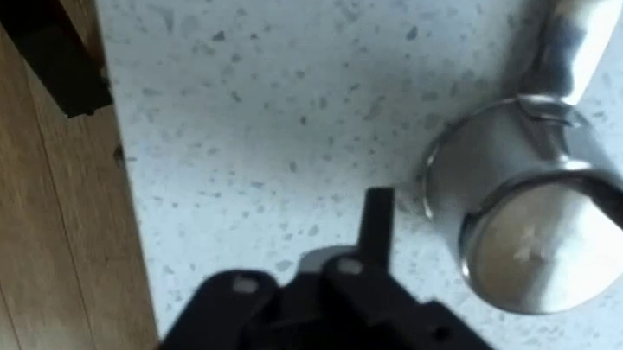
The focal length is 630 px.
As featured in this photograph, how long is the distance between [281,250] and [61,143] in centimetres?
111.8

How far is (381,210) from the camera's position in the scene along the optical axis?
0.475ft

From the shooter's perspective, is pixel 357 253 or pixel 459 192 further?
pixel 459 192

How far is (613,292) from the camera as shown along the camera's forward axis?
199 mm

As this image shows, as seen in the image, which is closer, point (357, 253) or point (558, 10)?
point (357, 253)

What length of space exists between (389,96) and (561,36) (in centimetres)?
4.6

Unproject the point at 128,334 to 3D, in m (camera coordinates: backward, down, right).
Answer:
(-1.439, 0.339, -0.382)

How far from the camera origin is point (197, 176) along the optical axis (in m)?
0.173

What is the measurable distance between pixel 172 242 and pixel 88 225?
3.888 feet

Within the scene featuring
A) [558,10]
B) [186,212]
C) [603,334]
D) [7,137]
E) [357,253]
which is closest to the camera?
[357,253]

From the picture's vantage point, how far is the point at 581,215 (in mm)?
142

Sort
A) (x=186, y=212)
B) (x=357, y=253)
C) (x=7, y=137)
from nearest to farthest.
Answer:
(x=357, y=253), (x=186, y=212), (x=7, y=137)

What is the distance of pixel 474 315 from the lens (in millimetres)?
201

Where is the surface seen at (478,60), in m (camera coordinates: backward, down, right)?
(-0.159, -0.030, 0.043)

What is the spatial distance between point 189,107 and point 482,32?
0.076 metres

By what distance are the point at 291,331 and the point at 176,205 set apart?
7.2 centimetres

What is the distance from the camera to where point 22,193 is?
49.70 inches

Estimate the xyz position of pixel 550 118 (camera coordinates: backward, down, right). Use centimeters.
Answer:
(-15.3, -1.4, 6.0)

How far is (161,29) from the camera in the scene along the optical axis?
6.07 inches

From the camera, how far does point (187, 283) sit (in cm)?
19.0

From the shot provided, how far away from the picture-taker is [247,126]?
6.57 inches

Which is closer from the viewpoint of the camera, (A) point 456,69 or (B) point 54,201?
(A) point 456,69

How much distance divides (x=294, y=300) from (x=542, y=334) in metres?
0.122
